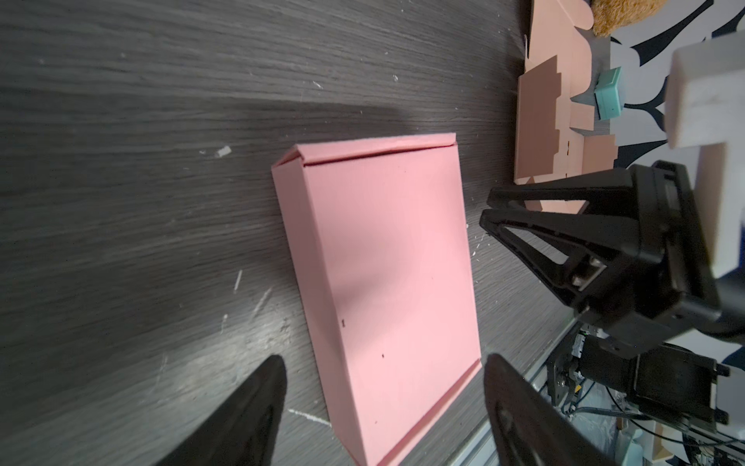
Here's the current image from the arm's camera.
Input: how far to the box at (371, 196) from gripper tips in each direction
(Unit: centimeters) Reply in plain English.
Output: The move that takes the tool tip to the box at (371, 196), in its own frame, is 0.4 cm left, 4.2 cm up and 5.5 cm forward.
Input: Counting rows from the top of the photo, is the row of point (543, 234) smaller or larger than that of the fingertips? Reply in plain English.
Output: The row number is smaller for point (543, 234).
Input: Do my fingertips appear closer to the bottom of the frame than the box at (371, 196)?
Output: Yes.
